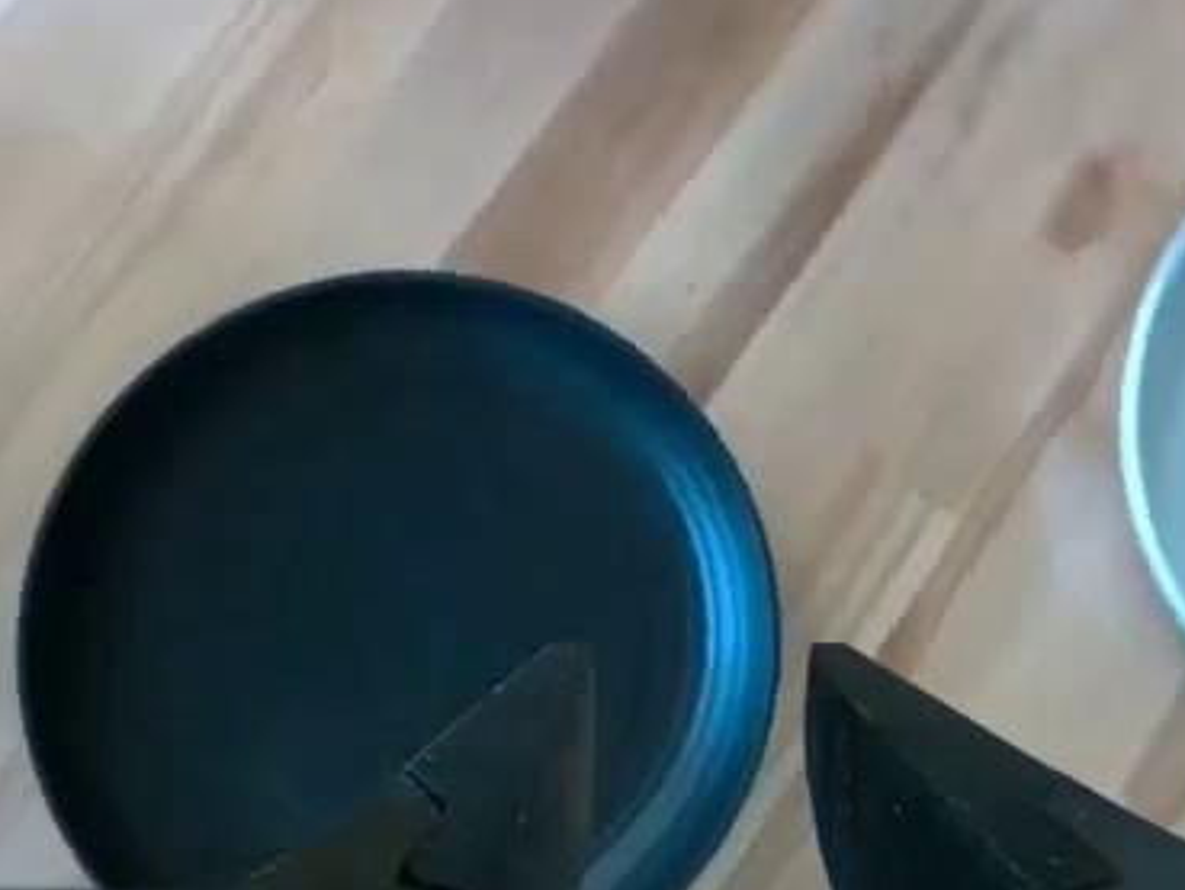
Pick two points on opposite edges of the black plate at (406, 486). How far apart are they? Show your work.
Actual span ≈ 19.6 cm
Edges: (40, 538), (774, 667)
Span in pixels = √((774 − 40)² + (667 − 538)²) = 745 px
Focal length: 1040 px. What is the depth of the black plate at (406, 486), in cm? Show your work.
Distance from the camera = focal length × actual span / span in pixels = 1040 × 19.6 / 745 = 27.4 cm
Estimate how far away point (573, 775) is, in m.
0.09
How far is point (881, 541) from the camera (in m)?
0.33
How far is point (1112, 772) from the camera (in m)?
0.34
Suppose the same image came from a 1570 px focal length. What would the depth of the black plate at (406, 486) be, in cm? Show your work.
Distance from the camera = focal length × actual span / span in pixels = 1570 × 19.6 / 745 = 41.3 cm
